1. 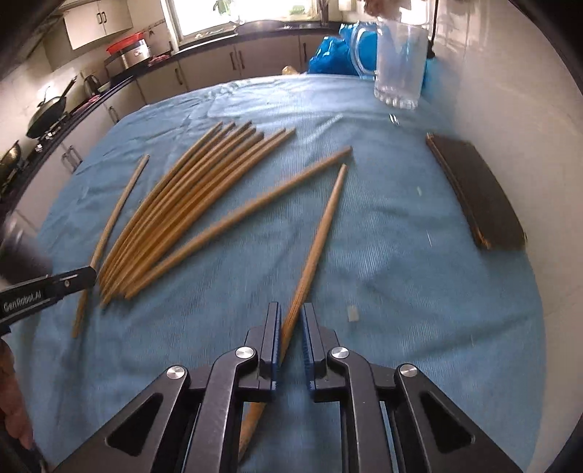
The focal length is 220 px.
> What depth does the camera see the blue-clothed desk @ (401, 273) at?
It's roughly 134mm from the lens.
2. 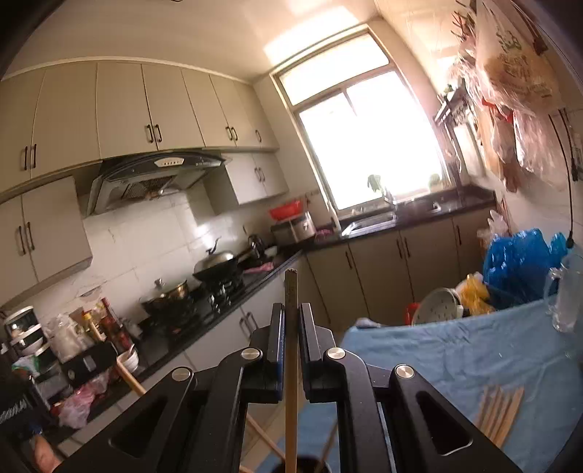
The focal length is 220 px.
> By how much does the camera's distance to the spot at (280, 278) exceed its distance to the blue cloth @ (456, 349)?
1038mm, approximately.
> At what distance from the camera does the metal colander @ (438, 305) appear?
It's 736mm away.
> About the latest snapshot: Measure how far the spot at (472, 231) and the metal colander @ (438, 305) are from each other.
roughly 672mm
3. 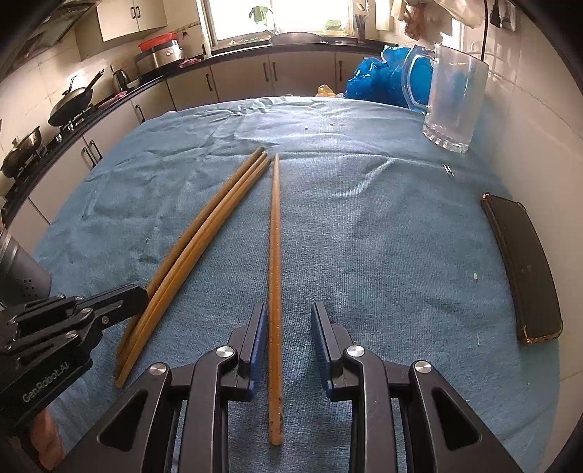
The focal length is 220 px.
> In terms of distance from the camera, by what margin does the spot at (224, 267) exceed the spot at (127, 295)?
Looks like 36mm.
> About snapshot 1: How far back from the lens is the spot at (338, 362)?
Close to 74mm.
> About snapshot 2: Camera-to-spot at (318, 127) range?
Looks like 1910mm.
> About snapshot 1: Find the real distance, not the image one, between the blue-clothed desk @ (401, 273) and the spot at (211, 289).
Close to 126mm.
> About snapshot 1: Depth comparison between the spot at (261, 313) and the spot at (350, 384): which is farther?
The spot at (261, 313) is the farther one.
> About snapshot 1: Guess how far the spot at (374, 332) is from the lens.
I'd say 118mm.
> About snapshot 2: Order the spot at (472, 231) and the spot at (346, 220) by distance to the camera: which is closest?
The spot at (472, 231) is nearer the lens.
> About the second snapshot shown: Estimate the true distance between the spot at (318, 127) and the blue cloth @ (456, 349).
approx 2100mm
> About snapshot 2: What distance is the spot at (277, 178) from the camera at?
It's 2057mm away.
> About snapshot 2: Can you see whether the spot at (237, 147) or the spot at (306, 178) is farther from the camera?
The spot at (306, 178) lies farther out.
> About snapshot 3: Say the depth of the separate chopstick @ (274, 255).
It's roughly 149mm from the lens.
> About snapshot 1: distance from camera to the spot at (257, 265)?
Estimated at 146mm.
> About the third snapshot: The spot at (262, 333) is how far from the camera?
The spot at (262, 333) sits about 98mm away.
